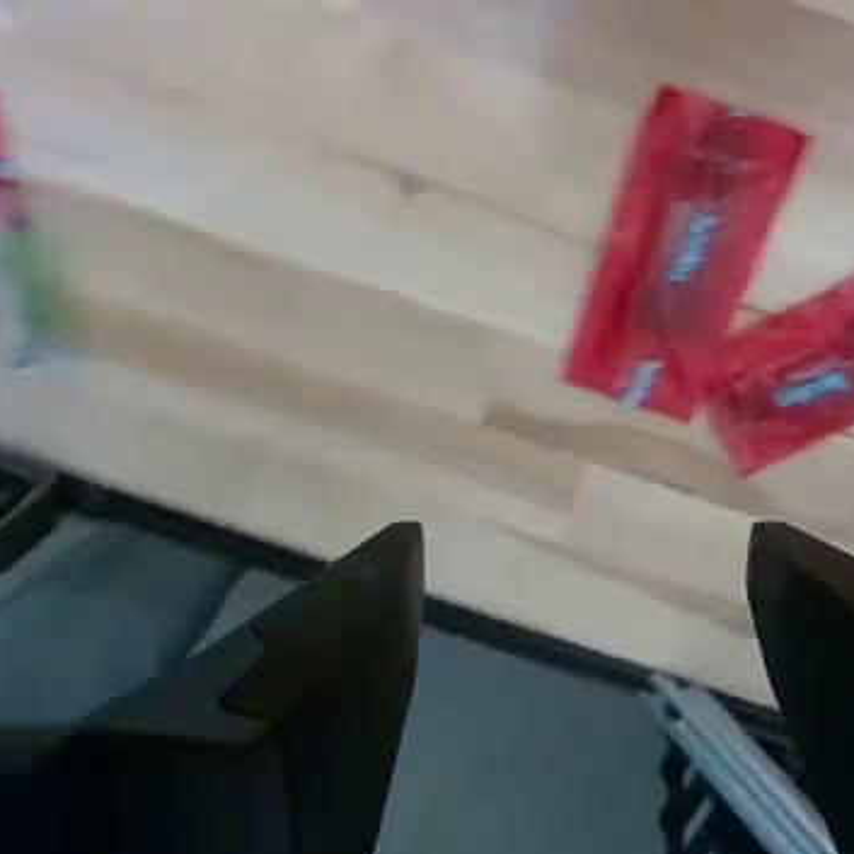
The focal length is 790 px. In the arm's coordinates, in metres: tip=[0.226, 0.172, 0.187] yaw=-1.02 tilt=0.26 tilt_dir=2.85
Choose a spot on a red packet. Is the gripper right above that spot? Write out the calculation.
Red packet: at (714, 156)
Going straight down, the gripper lands at: (672, 203)
Offset right in the picture ≈ 0.013 m
Offset up in the picture ≈ 0.018 m
Picture right, in the arm's axes = (cos(yaw), sin(yaw)) = (cos(-1.02), sin(-1.02)) = (0.523, -0.852)
Picture up, in the arm's axes = (-sin(yaw), cos(yaw)) = (0.852, 0.523)
Move = offset right · picture right + offset up · picture up = 0.013 · (0.523, -0.852) + 0.018 · (0.852, 0.523) = (0.022, -0.002) m
New position = tip + move = (0.226, 0.172) + (0.022, -0.002) = (0.248, 0.170) m
Distance to move = √(0.022² + (-0.002)²) = 0.022 m
Lined up (within 0.02 m)? 0.022 ≥ 0.02, so no
